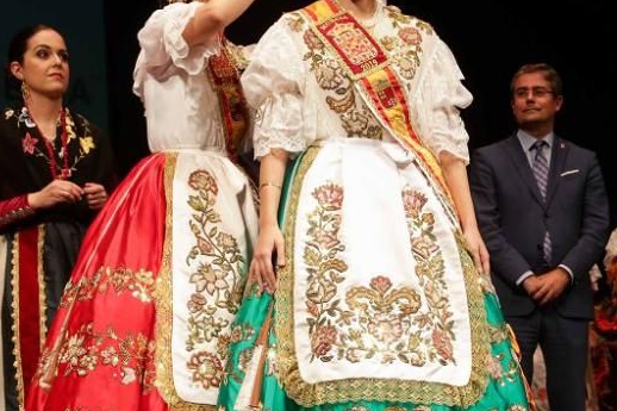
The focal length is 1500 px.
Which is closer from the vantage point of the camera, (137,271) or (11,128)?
(137,271)

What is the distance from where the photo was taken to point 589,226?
16.9ft

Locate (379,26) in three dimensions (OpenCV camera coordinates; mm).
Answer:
(162, -408, 3435)

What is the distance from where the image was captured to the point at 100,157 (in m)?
4.56

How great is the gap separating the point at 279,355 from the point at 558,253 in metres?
2.21

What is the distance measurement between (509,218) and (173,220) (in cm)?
189

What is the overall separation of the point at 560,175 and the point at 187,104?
6.11 feet

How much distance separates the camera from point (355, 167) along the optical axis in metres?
3.24

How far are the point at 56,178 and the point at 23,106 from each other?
0.94 ft

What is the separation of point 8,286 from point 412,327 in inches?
66.3

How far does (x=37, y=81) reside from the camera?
4498mm

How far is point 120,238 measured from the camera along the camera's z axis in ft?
11.8

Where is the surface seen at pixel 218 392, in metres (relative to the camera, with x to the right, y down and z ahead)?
(-0.20, 0.42, 3.39)

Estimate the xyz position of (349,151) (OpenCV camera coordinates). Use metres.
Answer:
(0.09, -0.12, 3.28)

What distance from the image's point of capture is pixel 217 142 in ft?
12.3

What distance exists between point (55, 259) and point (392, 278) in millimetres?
1565

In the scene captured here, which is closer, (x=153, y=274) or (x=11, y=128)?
(x=153, y=274)

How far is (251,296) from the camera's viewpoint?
10.7 feet

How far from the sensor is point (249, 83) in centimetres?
336

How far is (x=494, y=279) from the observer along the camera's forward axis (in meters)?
5.09

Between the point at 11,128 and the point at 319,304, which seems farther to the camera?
the point at 11,128
